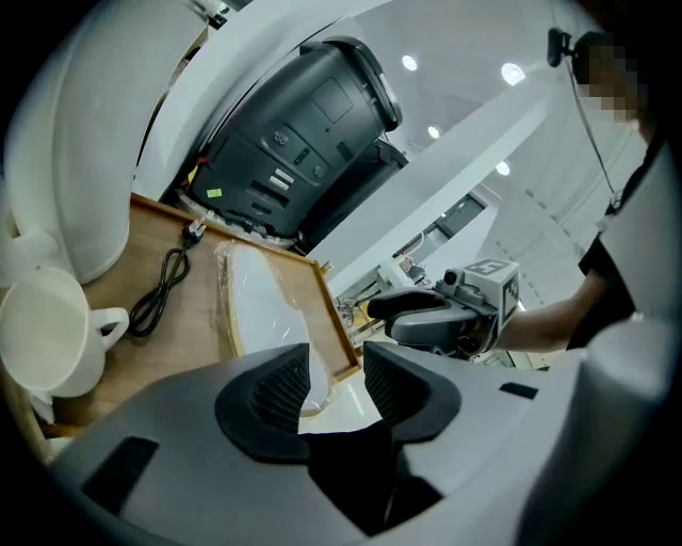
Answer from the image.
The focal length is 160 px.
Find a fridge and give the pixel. I can't tell, because I don't see any fridge.
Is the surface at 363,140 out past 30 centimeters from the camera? yes
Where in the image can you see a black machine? 298,127
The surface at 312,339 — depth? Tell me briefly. Estimated at 28.6 centimeters.
